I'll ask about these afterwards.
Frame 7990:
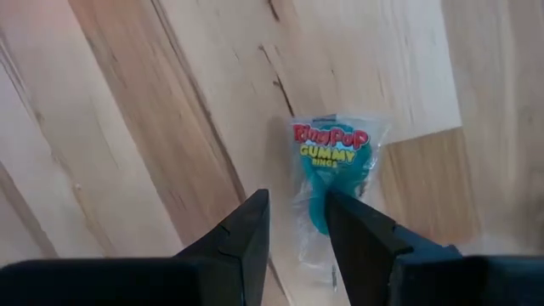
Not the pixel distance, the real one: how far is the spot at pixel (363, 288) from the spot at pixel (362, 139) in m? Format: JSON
{"value_m": 0.051}
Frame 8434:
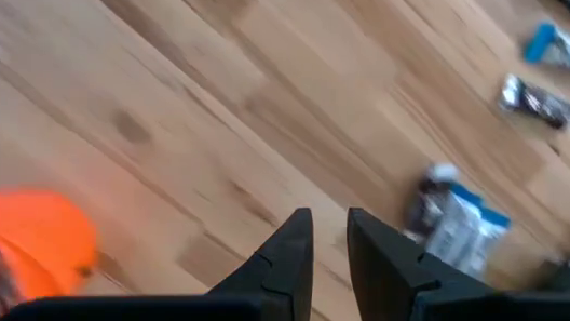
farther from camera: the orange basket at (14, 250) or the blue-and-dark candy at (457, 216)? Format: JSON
{"value": "blue-and-dark candy"}
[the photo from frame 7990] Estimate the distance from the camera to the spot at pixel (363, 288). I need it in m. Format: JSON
{"value_m": 0.075}
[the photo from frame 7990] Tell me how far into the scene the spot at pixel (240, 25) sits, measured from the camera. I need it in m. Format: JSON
{"value_m": 0.102}
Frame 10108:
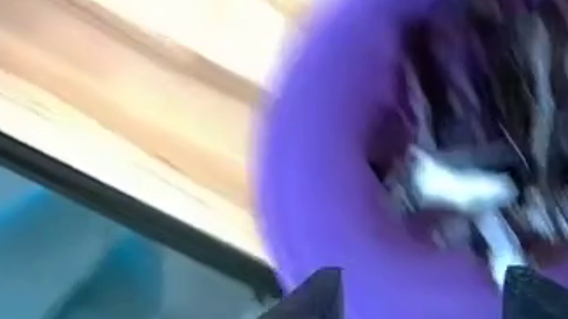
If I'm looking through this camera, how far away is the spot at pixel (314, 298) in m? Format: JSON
{"value_m": 0.088}
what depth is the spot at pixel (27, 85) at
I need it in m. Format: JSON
{"value_m": 0.317}
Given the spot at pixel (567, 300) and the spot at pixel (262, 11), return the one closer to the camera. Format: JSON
{"value": "spot at pixel (567, 300)"}
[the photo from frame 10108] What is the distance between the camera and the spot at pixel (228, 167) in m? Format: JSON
{"value_m": 0.299}
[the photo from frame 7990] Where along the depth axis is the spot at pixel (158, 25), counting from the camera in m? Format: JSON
{"value_m": 0.109}
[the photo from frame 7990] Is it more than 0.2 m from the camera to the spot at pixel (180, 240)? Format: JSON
{"value": false}
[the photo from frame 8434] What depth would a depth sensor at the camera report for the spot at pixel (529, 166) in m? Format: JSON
{"value_m": 0.330}
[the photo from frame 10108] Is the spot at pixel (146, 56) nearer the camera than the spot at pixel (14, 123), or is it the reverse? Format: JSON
{"value": "spot at pixel (146, 56)"}
